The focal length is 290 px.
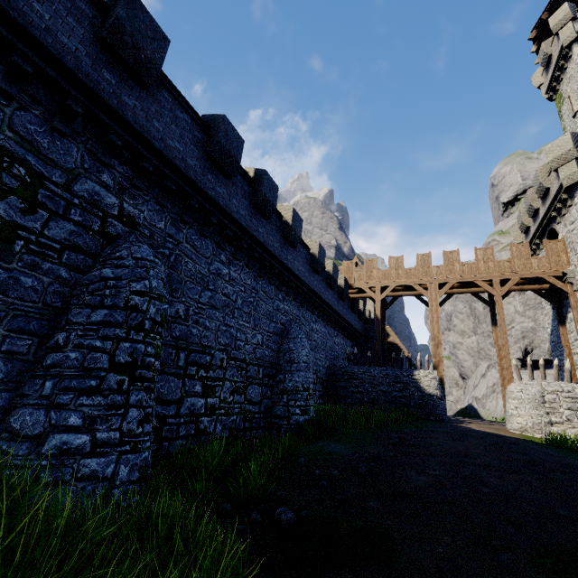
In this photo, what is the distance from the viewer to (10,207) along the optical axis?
580cm

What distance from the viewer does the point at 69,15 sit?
6.55 m

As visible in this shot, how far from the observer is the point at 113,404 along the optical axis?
5.93m

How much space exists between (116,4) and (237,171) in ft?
18.7

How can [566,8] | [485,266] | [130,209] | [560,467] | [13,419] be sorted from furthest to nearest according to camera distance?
[566,8] > [485,266] > [560,467] > [130,209] > [13,419]

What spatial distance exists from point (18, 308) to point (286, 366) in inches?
442

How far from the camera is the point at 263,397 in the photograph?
13727 millimetres

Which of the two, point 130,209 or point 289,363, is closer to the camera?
point 130,209

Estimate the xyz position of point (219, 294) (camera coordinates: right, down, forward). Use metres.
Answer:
(-2.72, 0.23, 11.36)

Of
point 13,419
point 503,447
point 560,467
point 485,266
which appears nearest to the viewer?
point 13,419

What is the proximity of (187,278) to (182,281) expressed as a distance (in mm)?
228

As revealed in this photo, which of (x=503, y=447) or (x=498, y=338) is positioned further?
(x=498, y=338)

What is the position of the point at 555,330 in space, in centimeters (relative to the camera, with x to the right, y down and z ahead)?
(1984, 305, 2148)

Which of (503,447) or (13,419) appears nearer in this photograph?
(13,419)

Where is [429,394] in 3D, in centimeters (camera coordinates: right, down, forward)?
(919, 688, 1891)

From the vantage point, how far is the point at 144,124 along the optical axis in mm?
8156

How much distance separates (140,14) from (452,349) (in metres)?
64.3

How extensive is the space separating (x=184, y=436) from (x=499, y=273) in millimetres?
21937

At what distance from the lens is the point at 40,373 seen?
579 centimetres

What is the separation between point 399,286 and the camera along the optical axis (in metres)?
24.2

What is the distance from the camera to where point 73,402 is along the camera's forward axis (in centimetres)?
562

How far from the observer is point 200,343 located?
1029 centimetres

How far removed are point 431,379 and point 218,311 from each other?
611 inches
